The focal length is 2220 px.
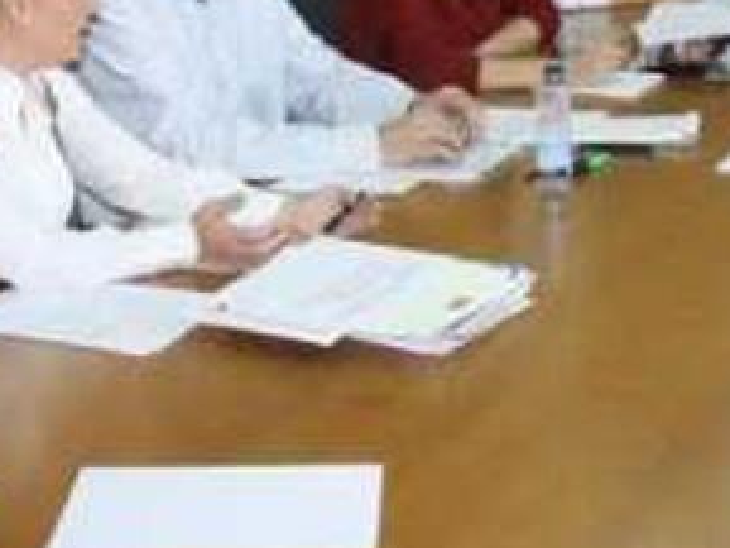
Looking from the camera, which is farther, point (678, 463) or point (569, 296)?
point (569, 296)

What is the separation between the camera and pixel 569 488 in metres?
2.13

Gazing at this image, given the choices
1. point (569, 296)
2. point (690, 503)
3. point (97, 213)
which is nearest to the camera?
point (690, 503)

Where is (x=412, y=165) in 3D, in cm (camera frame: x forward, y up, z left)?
(342, 17, -7)

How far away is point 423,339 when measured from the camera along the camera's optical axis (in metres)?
2.51

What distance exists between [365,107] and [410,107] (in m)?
0.27

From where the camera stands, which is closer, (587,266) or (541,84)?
(587,266)

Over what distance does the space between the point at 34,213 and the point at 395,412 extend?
0.78m

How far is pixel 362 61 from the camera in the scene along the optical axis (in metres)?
4.40

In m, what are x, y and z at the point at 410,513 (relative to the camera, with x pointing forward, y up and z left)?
(2.08, -0.22, -0.04)

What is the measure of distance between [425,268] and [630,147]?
863 mm

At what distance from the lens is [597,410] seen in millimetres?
2340

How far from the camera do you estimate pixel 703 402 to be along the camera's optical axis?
2356 mm

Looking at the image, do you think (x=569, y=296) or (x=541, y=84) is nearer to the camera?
(x=569, y=296)

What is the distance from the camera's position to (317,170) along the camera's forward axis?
345 centimetres

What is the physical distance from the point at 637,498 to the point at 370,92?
80.4 inches

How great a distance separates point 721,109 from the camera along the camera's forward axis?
3790mm

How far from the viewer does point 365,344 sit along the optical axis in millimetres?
2541

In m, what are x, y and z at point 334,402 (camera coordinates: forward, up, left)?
(2.37, -0.14, 0.03)

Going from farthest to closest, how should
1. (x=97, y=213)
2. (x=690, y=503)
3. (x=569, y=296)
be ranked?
(x=97, y=213)
(x=569, y=296)
(x=690, y=503)

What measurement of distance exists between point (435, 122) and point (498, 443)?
1.26 metres

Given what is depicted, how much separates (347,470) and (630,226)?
994 millimetres

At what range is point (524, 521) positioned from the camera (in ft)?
6.75
